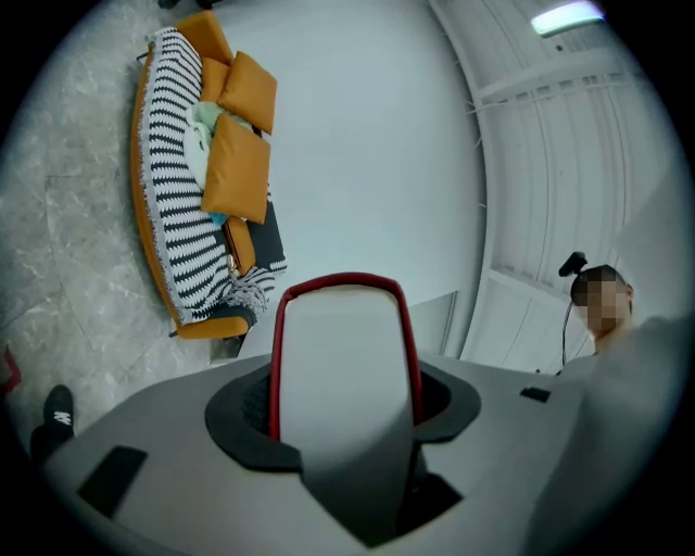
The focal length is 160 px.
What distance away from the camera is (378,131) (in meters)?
1.029

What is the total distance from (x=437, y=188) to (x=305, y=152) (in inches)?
45.11

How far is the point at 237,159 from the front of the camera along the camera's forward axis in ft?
2.075

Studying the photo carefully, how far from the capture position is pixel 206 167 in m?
0.558

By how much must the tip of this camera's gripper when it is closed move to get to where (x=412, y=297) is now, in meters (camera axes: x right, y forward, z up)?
(0.683, 1.481, -0.179)

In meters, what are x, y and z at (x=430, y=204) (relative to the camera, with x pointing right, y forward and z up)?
(0.773, 1.308, 0.622)

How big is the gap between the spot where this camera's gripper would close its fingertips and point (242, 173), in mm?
971

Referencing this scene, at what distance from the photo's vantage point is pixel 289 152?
38.23 inches

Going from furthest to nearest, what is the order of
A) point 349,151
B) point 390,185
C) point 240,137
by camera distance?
1. point 390,185
2. point 349,151
3. point 240,137

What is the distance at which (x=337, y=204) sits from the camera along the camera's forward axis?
3.830 ft

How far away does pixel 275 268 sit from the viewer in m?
1.141

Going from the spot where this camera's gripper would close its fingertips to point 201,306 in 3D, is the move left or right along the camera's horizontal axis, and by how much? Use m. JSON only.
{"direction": "left", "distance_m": 0.607}

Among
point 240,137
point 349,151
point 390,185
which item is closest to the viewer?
point 240,137

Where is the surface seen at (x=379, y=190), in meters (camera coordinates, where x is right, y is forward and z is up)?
(0.277, 1.190, 0.655)

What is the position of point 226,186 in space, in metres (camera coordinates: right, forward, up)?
(-0.551, 0.620, 0.413)

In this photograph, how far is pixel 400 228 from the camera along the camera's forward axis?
1327 millimetres

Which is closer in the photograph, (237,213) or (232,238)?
(237,213)

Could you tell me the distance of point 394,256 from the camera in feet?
4.600

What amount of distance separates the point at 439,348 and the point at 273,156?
306.7cm

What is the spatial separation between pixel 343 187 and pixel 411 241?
2.420ft

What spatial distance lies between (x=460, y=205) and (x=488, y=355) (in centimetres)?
199.6

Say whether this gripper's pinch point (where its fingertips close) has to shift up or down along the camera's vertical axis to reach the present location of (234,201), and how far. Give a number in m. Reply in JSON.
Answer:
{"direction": "up", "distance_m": 0.410}

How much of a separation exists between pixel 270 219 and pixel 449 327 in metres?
2.515

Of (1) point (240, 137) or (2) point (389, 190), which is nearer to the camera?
(1) point (240, 137)

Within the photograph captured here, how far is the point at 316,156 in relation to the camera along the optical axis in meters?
1.021

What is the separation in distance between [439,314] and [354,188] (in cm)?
182.6
